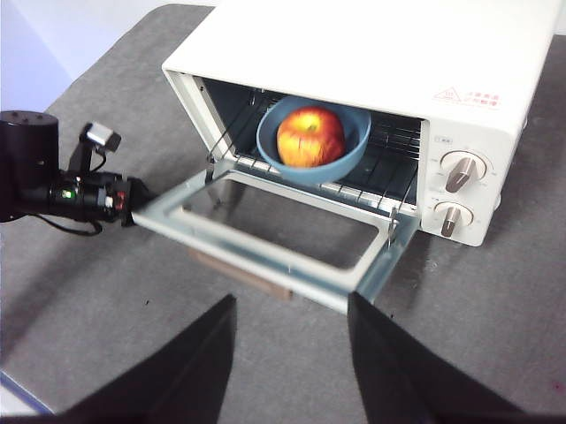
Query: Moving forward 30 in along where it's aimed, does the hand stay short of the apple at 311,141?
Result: nope
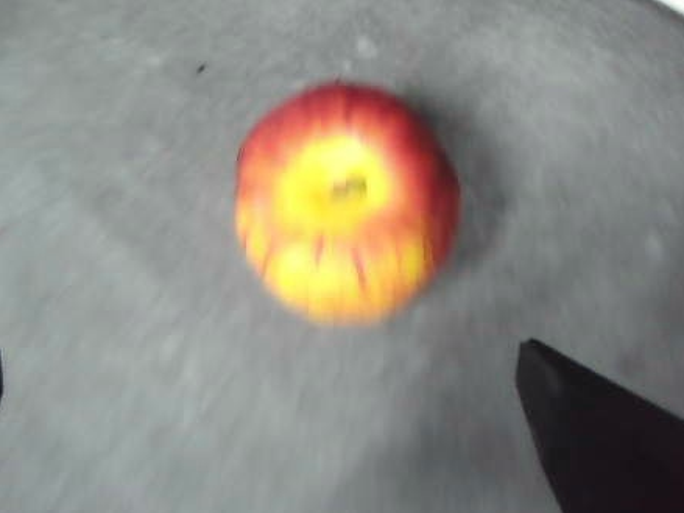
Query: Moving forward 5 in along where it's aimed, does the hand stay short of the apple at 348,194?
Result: nope
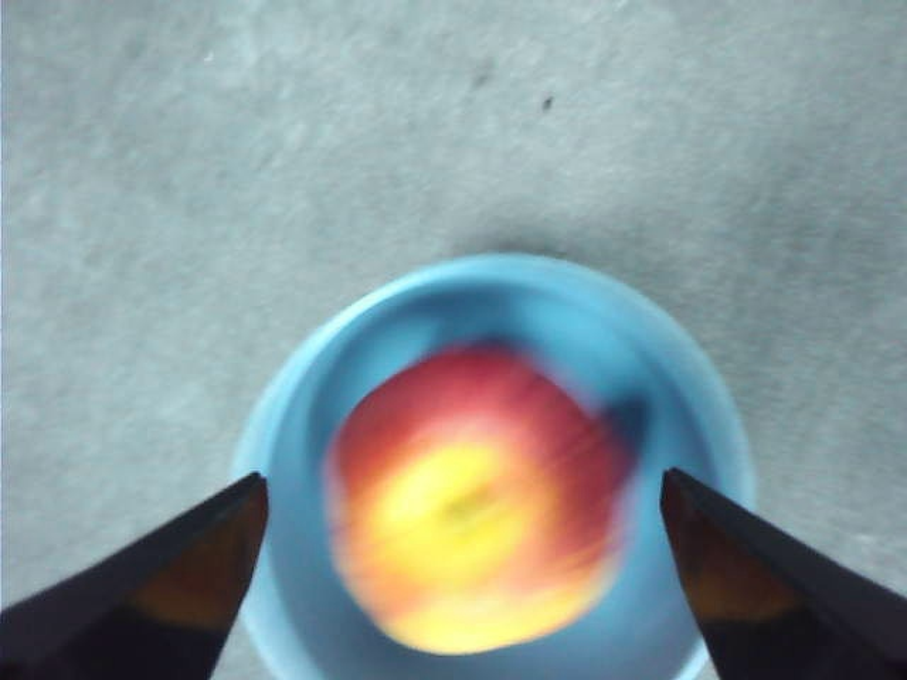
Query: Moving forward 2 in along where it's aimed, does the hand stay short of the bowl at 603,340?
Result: yep
